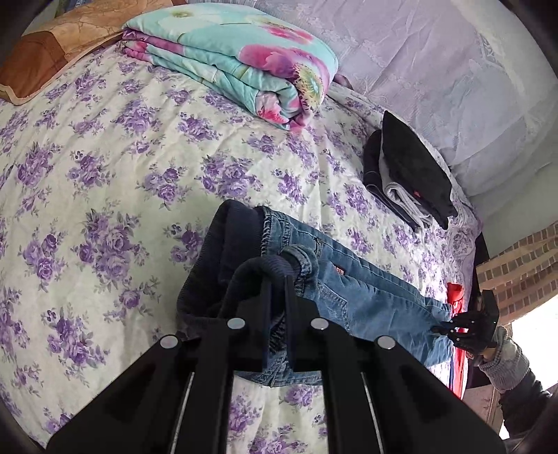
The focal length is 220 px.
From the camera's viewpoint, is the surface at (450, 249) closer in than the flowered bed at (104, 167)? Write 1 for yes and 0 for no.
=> 0
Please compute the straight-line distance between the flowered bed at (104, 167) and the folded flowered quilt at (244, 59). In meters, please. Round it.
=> 0.26 meters
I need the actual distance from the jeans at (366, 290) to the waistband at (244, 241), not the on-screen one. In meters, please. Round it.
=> 0.21 meters
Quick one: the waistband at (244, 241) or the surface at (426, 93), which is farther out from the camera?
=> the surface at (426, 93)
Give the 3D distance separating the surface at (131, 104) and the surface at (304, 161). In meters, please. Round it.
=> 0.29 meters
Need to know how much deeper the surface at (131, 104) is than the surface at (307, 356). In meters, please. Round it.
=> 0.14 meters
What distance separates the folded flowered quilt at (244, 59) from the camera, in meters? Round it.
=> 0.26 meters
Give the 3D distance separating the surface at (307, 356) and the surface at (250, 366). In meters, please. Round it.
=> 0.02 meters
